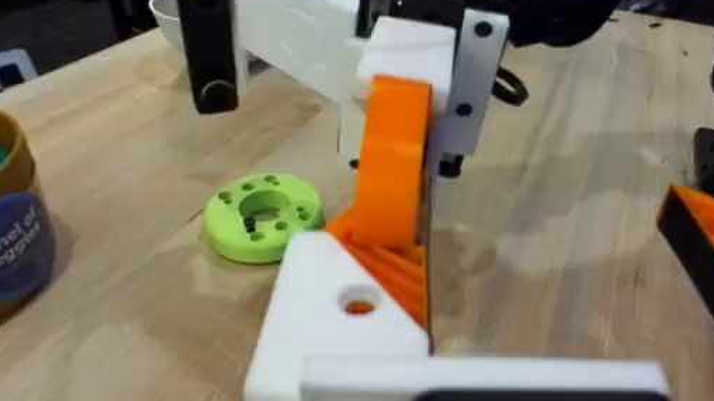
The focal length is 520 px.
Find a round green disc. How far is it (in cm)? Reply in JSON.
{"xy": [265, 215], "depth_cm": 41.4}
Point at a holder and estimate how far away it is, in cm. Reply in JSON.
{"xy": [229, 229], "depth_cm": 37.6}
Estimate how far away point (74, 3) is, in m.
3.227
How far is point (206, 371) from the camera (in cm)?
30.7
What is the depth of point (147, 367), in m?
0.307
